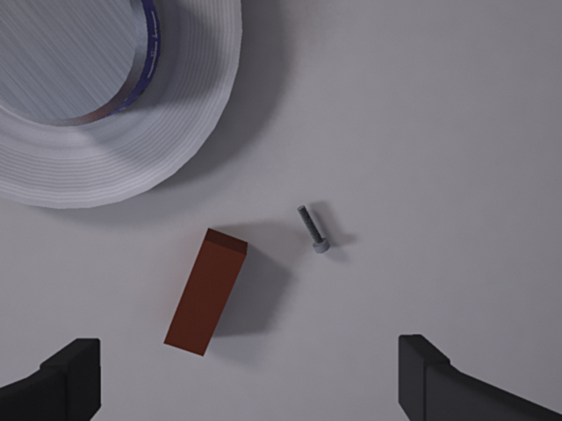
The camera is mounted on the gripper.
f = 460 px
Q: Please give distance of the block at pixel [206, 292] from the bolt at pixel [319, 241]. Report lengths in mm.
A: 71
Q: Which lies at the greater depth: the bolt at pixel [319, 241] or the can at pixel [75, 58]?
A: bolt
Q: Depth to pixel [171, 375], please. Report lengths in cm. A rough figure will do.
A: 30
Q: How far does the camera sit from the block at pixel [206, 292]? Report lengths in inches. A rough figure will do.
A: 10
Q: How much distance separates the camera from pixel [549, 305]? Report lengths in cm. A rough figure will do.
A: 29
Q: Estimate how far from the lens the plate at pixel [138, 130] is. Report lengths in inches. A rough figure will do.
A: 10
